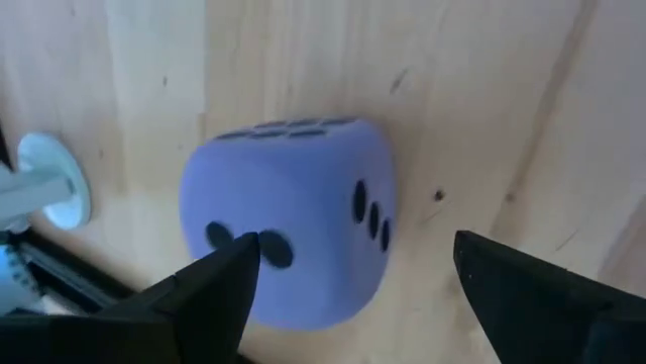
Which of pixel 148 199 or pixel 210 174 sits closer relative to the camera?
pixel 210 174

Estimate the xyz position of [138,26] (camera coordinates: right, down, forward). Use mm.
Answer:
(-131, -112, 228)

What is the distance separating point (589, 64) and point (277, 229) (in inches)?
5.38

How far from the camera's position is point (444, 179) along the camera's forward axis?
0.168 meters

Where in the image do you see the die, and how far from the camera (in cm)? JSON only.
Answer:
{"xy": [288, 218], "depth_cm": 12.4}

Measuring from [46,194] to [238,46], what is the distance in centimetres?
27.2

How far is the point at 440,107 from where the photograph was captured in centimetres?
15.6

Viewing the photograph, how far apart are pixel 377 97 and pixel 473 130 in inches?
1.97

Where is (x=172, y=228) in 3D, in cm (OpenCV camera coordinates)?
(-14.2, 3.9, 30.1)

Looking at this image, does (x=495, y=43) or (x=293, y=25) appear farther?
(x=293, y=25)

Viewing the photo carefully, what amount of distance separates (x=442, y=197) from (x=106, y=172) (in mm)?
314

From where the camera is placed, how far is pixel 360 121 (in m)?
0.168

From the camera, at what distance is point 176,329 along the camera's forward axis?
60mm

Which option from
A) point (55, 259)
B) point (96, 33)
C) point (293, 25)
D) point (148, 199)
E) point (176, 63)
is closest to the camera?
point (293, 25)

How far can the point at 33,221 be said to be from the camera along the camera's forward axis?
0.450 meters

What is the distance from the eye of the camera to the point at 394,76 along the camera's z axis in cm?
16.1

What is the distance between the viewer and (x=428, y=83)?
6.09 inches

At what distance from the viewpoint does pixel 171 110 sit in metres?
0.244
